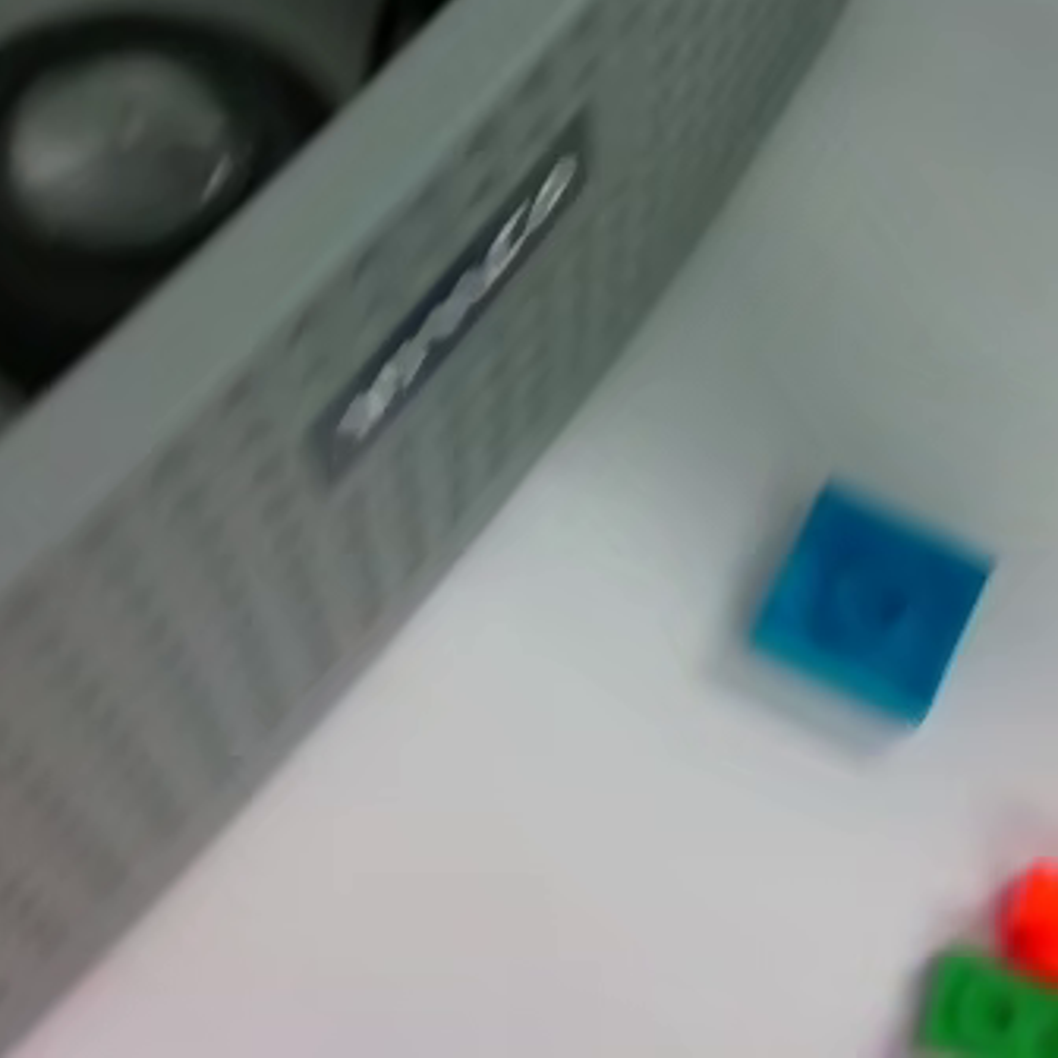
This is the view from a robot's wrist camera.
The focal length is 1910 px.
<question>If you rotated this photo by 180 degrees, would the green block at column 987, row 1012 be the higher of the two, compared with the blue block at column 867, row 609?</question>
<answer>Yes</answer>
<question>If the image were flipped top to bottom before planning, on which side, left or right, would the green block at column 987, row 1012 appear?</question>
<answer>Right</answer>
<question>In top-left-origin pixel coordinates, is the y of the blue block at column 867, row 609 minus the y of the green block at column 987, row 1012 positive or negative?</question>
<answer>Negative</answer>
